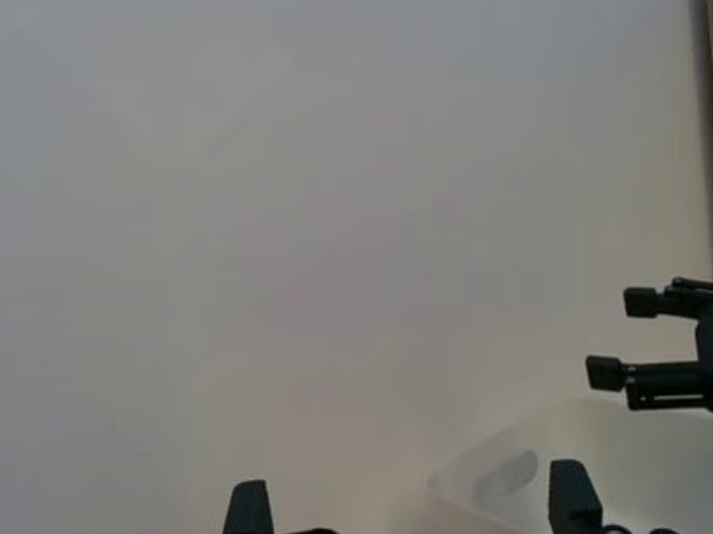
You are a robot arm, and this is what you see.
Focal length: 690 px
- real distance the surface at (240,254) to the surface at (242,9): 167 mm
- nearest to cam (the surface at (69,51)|the surface at (673,356)): the surface at (69,51)
- depth of the surface at (242,9): 471 mm
- straight-line distance the surface at (388,485) to the surface at (69,51): 391 mm
- far object the surface at (388,485) vs the surface at (240,254): the surface at (388,485)
